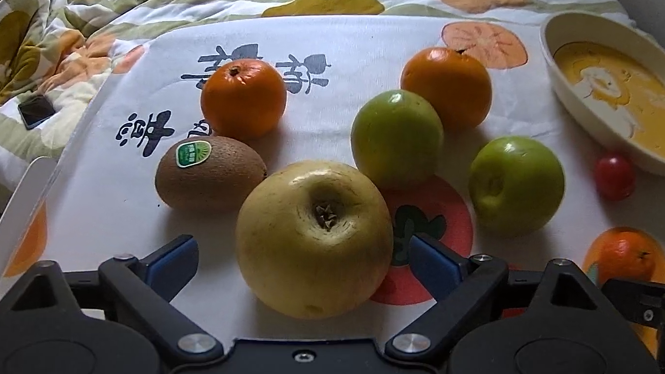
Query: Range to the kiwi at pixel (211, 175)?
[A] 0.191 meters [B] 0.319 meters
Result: A
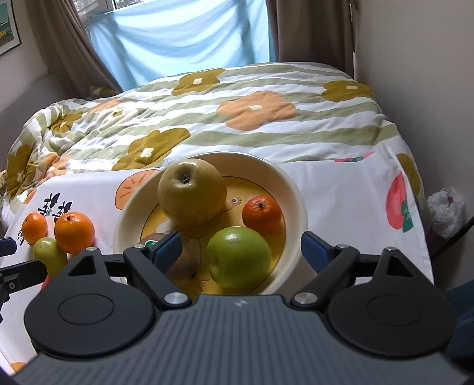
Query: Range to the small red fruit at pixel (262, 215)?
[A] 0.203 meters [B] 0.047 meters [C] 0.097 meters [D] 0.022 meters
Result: A
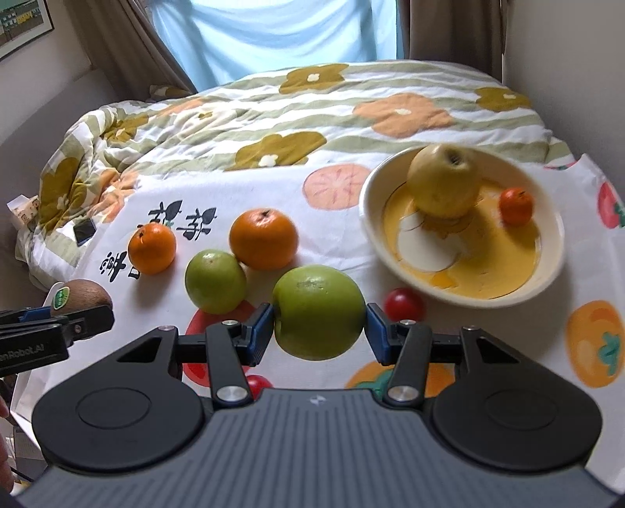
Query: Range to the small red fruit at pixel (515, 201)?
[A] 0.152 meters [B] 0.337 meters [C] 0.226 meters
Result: C
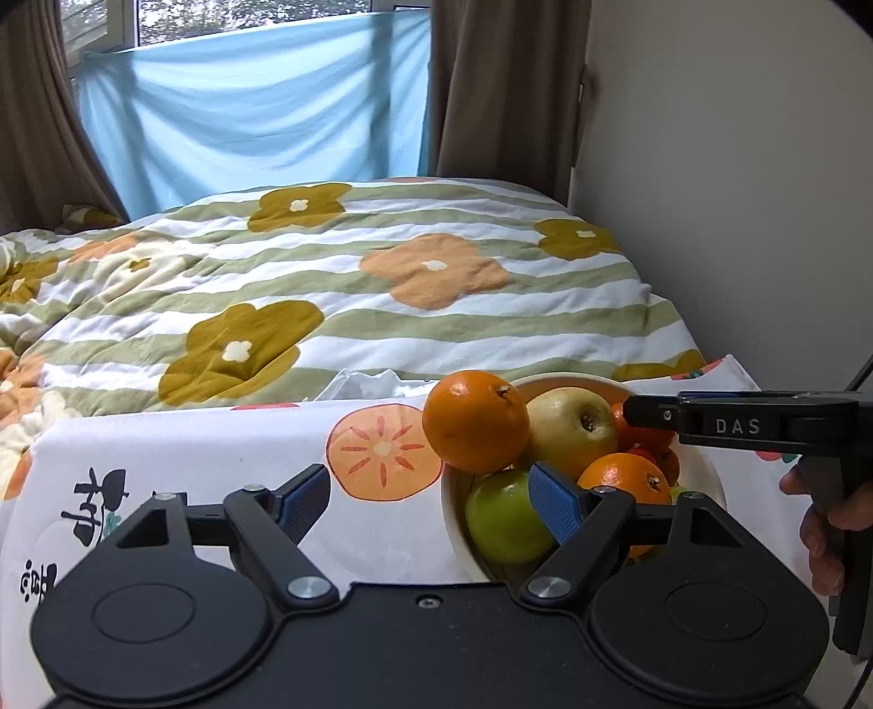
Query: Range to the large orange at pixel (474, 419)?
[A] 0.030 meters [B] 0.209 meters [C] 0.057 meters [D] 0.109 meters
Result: B
